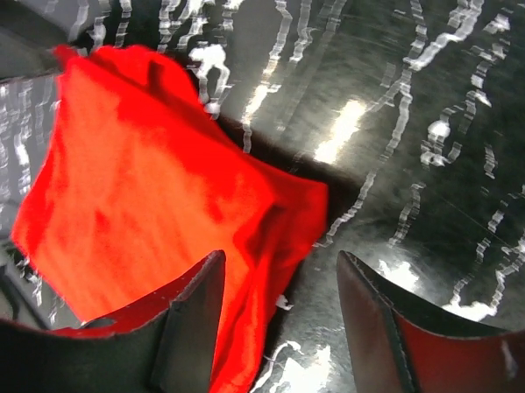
Operator: Gripper needs to go left or right to reach the red cloth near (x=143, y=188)?
Robot: left
Operator: what's the forward distance to the red cloth from the fingertips along the gripper's axis
Robot: 2.7 in
